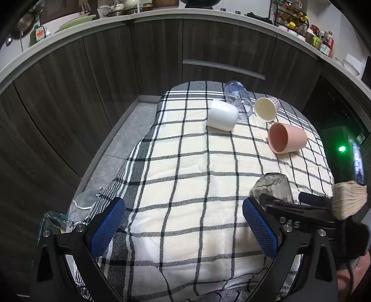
Checking: how far is the cloth at (185, 176) from pixel (249, 178)? Reply in plain English.
roughly 12.7 centimeters
Which of pixel (145, 263) or the cloth at (185, 176) is the shorter distance from the camera? Reply in plain English.
Pixel (145, 263), I think.
Quick one: depth of pixel (249, 178)? Reply in plain English.
It's about 26.0 centimeters away.
Please tell me the depth of pixel (202, 48) as seen from the camera. Reply in plain English.
72.5 centimeters from the camera.
